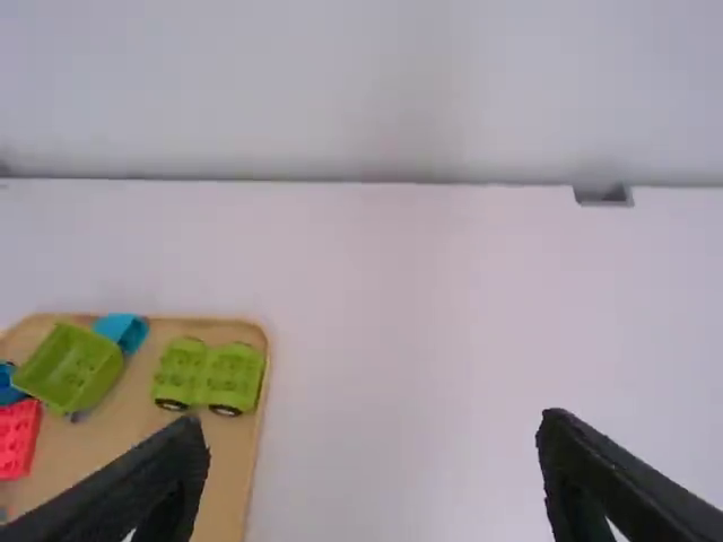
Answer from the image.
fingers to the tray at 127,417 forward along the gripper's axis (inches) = 9
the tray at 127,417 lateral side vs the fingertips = left
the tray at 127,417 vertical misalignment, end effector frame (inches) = down by 8
